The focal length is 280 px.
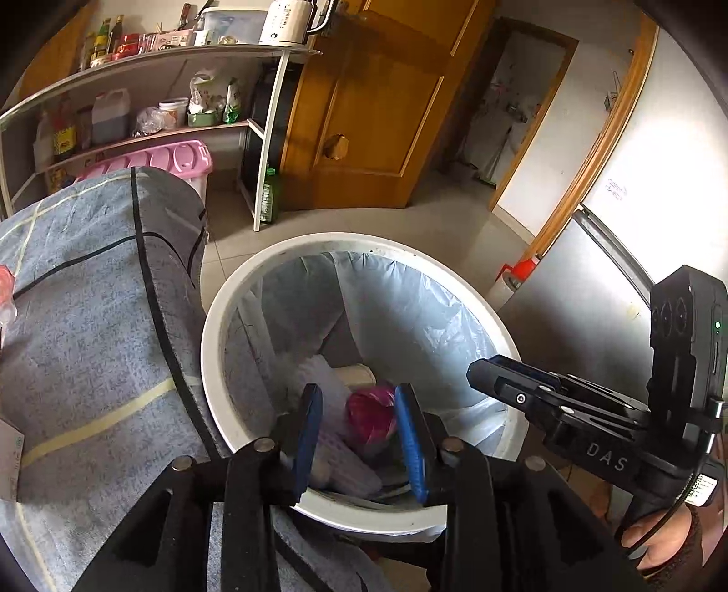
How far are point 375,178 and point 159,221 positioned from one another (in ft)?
4.130

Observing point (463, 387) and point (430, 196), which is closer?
point (463, 387)

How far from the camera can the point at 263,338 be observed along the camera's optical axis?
23.3 centimetres

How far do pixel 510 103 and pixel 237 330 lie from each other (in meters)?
3.693

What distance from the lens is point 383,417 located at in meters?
0.239

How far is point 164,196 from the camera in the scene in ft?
0.919

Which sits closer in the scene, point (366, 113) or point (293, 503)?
point (293, 503)

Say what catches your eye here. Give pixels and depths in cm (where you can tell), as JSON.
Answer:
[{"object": "magenta wrapper", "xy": [368, 417], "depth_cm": 23.7}, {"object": "shelf rack", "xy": [265, 134], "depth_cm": 74.1}, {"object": "grey cloth", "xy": [82, 296]}, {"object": "white trash bin", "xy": [218, 313], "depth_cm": 16.0}]

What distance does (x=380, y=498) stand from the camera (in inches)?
7.60

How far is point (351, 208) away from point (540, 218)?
5.402 ft

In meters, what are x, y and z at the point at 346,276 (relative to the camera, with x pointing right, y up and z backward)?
(-0.014, 0.042, -0.276)

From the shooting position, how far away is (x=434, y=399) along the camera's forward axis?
27.5cm

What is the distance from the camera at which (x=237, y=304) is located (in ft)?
0.592

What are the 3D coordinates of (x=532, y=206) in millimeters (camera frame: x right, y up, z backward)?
(1435, 937, -1891)

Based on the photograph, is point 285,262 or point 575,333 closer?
point 285,262

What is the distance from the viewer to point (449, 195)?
2.067 meters

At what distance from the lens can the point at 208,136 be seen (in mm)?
889

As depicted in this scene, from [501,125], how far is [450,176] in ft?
3.665
